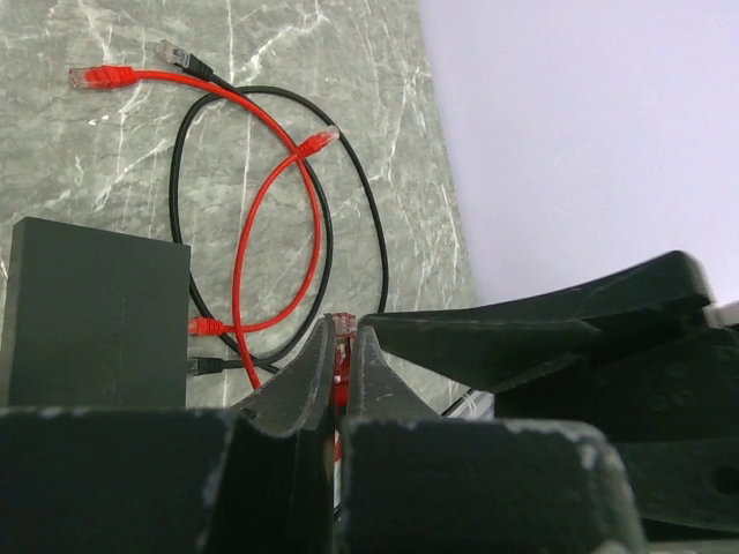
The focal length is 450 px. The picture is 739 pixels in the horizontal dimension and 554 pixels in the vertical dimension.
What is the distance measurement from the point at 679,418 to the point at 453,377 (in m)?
0.08

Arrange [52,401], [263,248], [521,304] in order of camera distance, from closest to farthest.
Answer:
[521,304], [52,401], [263,248]

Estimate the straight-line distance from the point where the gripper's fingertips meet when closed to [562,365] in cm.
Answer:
8.9

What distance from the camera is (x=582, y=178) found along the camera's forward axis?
64.8 cm

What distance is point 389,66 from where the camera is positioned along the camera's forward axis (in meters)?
0.61

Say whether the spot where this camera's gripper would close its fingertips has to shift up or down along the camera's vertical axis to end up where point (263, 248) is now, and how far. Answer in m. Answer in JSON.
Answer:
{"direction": "up", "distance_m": 0.046}

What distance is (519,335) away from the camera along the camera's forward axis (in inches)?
6.47

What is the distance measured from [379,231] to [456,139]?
0.30 metres

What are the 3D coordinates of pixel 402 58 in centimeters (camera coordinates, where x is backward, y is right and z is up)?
(-64.3, 4.9, 31.7)

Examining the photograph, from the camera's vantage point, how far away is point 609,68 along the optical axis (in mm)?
601

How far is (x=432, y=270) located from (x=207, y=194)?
35.2cm

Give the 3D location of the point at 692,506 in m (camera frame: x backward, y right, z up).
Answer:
(-0.111, 0.080, -0.056)

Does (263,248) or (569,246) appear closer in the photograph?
(263,248)

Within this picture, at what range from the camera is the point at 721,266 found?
0.57 m

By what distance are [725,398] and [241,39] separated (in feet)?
1.46

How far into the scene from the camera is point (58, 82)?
291 mm

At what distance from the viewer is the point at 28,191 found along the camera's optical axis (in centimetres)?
27.1

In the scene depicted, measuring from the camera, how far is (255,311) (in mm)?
391

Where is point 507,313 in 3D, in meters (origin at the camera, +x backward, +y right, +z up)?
(-0.168, 0.052, -0.012)

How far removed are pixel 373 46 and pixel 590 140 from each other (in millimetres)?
328

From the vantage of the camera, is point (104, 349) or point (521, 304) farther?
point (104, 349)

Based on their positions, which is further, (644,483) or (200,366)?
(200,366)

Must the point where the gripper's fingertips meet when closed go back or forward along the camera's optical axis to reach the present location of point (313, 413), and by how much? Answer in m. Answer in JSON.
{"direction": "back", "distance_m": 0.073}

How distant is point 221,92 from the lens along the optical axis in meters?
0.38

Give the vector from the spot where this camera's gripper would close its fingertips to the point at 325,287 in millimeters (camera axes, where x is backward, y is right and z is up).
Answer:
(-306, -37, 10)

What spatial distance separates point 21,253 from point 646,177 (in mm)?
679

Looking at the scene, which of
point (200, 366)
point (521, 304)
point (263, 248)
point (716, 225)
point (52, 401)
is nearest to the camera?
point (521, 304)
